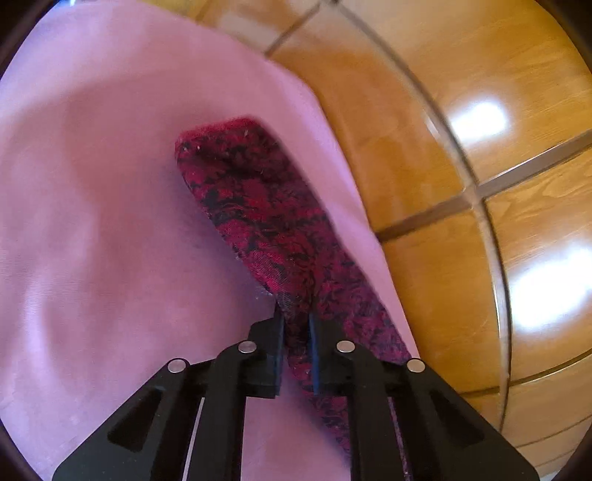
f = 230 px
Give me the depth of the spot at pixel [463, 136]. Answer: 224mm
What is the distance between the camera and the spot at pixel [389, 231]? Answer: 349mm
the spot at pixel [474, 133] vs the spot at pixel [379, 170], which is further away Answer: the spot at pixel [379, 170]
Okay, how far behind the spot at pixel [447, 155] does the spot at pixel [456, 336] sit? Answer: 67mm
Could you estimate how far the spot at pixel [440, 190] is from the camera? Answer: 277mm
